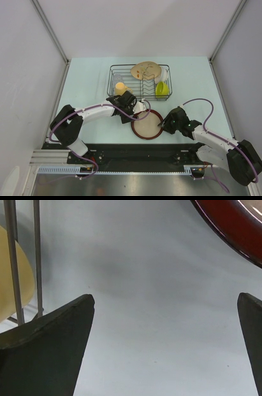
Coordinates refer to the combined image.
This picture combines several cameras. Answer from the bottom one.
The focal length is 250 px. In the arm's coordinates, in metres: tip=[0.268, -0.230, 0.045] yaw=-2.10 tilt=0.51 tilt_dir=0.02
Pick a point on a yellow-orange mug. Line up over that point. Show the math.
Yellow-orange mug: pixel (0, 268)
Where the gripper would land: (177, 275)
Gap right in the image: about -0.114 m
Gap up in the image: about 0.010 m
Image right, in the arm's axes = (cos(yaw), sin(yaw)) = (cos(-2.10), sin(-2.10)) = (-0.505, -0.863)
Image up, in the arm's axes = (-sin(yaw), cos(yaw)) = (0.863, -0.505)
Move = gap right * image right + gap up * image up = -0.114 * (-0.505, -0.863) + 0.010 * (0.863, -0.505) = (0.066, 0.093) m
Target = tip + move = (0.268, -0.230) + (0.066, 0.093) = (0.334, -0.137) m
Distance to move = sqrt(0.066^2 + 0.093^2) = 0.114 m
Lined up before moving (within 0.02 m)? 0.114 >= 0.02, so no
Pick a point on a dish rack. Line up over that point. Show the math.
Dish rack: pixel (6, 211)
Where the gripper would land: (177, 275)
Gap right in the image: about -0.123 m
Gap up in the image: about 0.043 m
Image right, in the arm's axes = (cos(yaw), sin(yaw)) = (cos(-2.10), sin(-2.10)) = (-0.505, -0.863)
Image up, in the arm's axes = (-sin(yaw), cos(yaw)) = (0.863, -0.505)
Move = gap right * image right + gap up * image up = -0.123 * (-0.505, -0.863) + 0.043 * (0.863, -0.505) = (0.099, 0.084) m
Target = tip + move = (0.268, -0.230) + (0.099, 0.084) = (0.367, -0.146) m
Distance to move = sqrt(0.099^2 + 0.084^2) = 0.130 m
Lined up before moving (within 0.02 m)? 0.130 >= 0.02, so no
